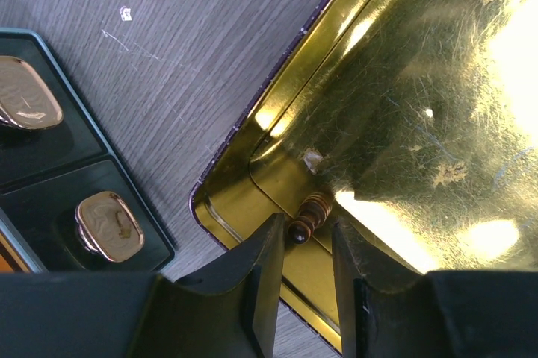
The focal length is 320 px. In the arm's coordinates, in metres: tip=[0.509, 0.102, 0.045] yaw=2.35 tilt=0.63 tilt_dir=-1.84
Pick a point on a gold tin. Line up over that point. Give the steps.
Gold tin: pixel (29, 106)
Where the gripper would land: (306, 222)
Gap right in the image ≈ -0.142 m
Gap up in the image ≈ 0.049 m
Image right, in the arm's axes = (cos(yaw), sin(yaw)) = (cos(2.35), sin(2.35)) = (-0.703, 0.711)
Image up, in the arm's axes = (-sin(yaw), cos(yaw)) = (-0.711, -0.703)
Move = gap right · image right + gap up · image up = -0.142 · (-0.703, 0.711) + 0.049 · (-0.711, -0.703) = (0.065, -0.135) m
New position = tip + move = (0.509, 0.102) + (0.065, -0.135) = (0.574, -0.033) m
Length of the move = √(0.065² + (-0.135)²) = 0.150 m
Lined up already (within 0.02 m)? 0.150 ≥ 0.02, so no
